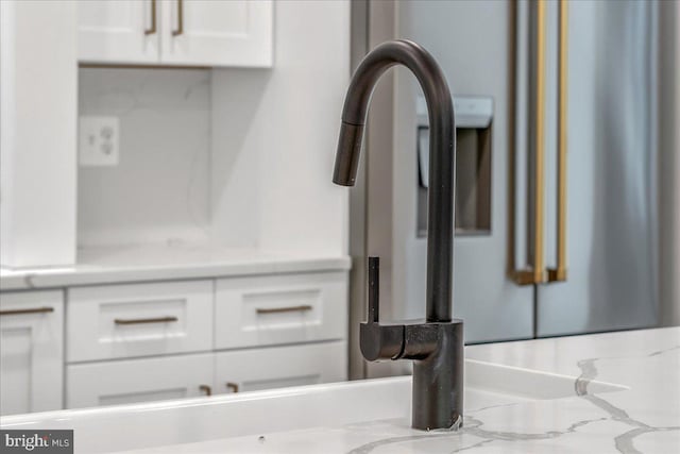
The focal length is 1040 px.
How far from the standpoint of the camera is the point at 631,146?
117 inches

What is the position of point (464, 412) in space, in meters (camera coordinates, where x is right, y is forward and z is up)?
(0.13, 1.06, -0.19)

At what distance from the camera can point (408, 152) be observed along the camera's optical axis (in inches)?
104

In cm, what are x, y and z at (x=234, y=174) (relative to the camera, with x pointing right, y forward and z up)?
(-33, 320, 16)

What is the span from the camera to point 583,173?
2900 mm

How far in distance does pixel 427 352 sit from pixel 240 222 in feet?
7.50

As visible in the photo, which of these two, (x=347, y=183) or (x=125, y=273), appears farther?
(x=125, y=273)

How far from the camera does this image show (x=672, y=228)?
121 inches

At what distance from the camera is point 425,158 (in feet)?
8.81

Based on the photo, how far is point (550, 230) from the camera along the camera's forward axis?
284 cm

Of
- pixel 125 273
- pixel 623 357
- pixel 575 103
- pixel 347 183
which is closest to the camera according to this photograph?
pixel 347 183

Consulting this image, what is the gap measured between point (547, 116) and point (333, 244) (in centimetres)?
68

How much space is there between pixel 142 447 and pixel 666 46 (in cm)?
238

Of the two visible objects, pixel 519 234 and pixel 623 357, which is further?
pixel 519 234

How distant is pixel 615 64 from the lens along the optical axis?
116 inches

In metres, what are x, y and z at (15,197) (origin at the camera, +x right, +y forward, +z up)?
(-0.77, 2.47, 0.07)

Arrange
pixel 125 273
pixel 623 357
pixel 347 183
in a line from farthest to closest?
pixel 125 273 → pixel 623 357 → pixel 347 183

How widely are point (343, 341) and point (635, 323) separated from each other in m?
0.89

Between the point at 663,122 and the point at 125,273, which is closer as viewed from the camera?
the point at 125,273

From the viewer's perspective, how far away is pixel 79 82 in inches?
120

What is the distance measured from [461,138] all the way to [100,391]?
1141 millimetres

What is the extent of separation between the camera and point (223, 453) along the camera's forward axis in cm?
88

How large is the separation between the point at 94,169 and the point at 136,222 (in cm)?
21
